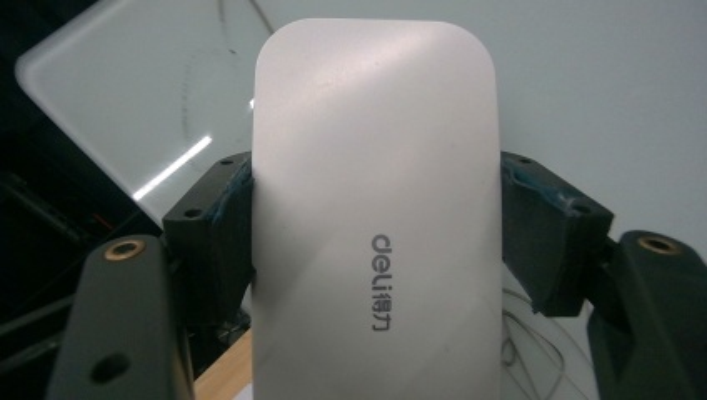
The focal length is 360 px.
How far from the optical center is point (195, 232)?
0.07m

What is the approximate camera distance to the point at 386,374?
3.75 inches

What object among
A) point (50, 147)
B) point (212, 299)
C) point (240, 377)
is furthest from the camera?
point (50, 147)

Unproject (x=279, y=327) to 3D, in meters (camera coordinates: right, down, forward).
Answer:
(-0.020, 0.033, 0.095)

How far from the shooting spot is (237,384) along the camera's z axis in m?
0.39

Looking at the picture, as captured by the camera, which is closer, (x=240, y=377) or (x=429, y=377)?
(x=429, y=377)

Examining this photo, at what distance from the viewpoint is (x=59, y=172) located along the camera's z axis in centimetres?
146.9

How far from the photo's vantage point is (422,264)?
97mm

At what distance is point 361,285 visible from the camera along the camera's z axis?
96mm

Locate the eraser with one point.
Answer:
(376, 250)

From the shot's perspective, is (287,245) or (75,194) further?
(75,194)

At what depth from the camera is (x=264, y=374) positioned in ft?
0.31

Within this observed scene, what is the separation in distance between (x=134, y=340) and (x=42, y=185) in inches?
73.82

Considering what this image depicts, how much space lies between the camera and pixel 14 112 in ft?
4.45

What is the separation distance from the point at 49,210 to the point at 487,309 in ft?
6.18

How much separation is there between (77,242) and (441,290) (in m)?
1.85

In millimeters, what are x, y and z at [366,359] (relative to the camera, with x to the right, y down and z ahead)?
(3, 42, 95)

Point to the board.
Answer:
[582, 82]

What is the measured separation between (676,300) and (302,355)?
79mm
